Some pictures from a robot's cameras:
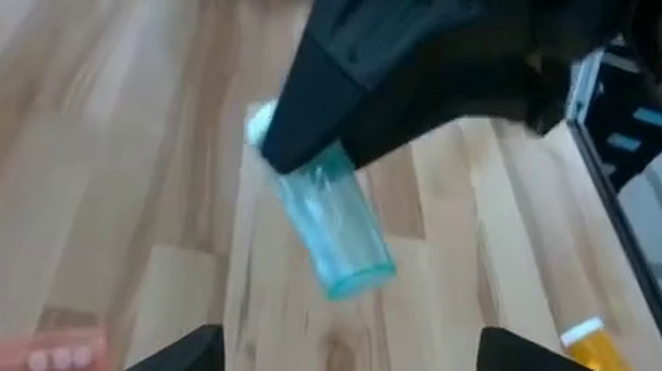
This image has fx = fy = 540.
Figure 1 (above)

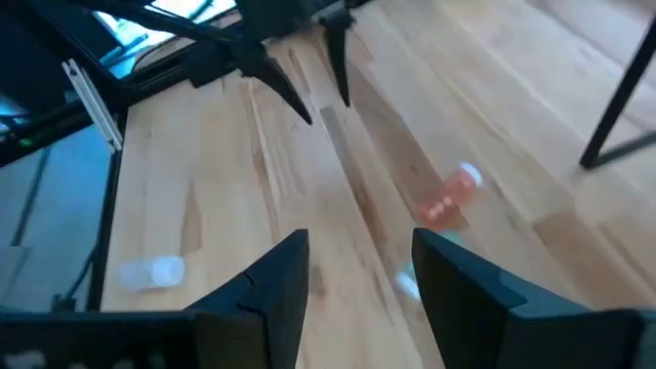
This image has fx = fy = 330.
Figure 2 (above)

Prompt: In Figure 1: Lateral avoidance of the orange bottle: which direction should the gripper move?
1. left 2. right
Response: 2. right

